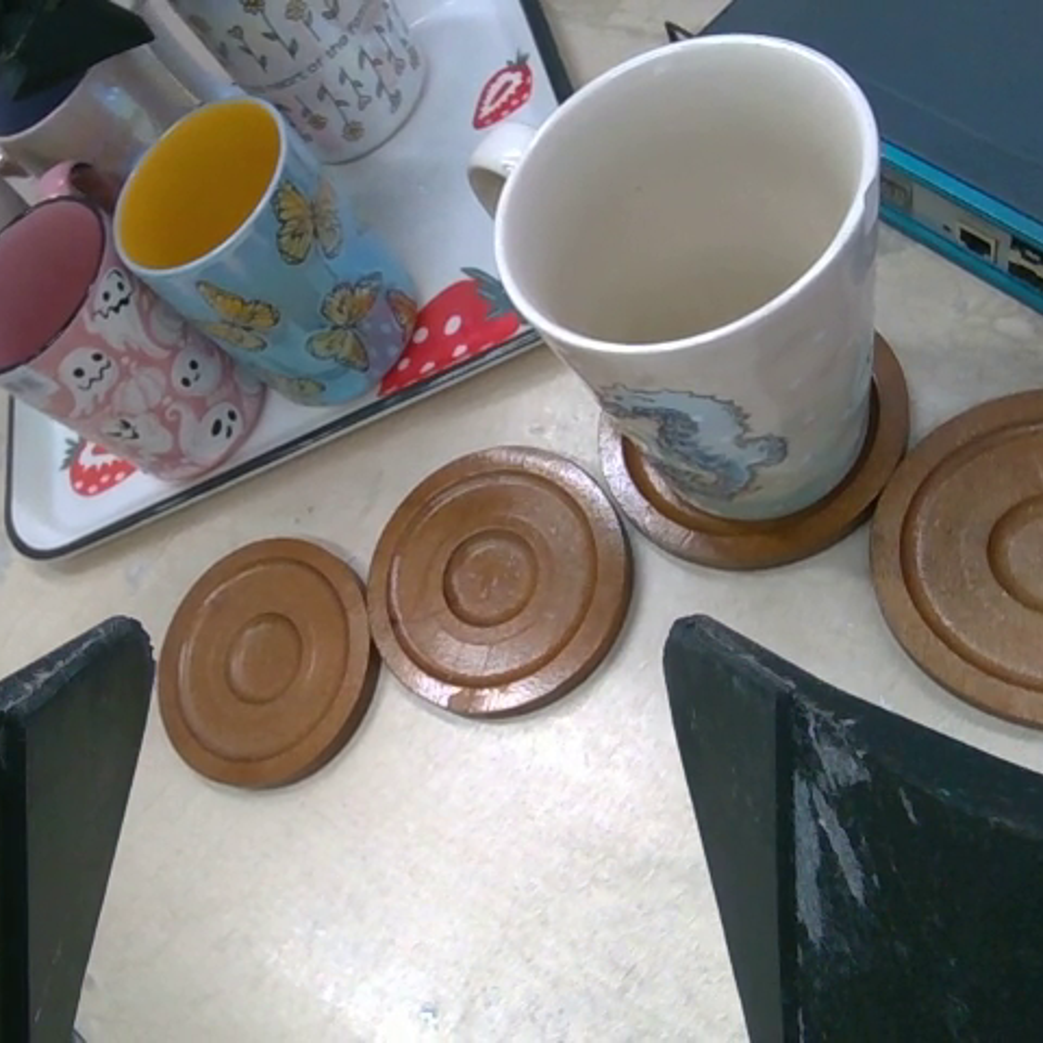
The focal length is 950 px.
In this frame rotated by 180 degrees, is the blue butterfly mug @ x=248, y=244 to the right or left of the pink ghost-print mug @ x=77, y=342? Left.
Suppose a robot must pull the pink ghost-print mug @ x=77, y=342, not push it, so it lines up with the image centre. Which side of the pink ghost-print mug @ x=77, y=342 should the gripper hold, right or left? Right.
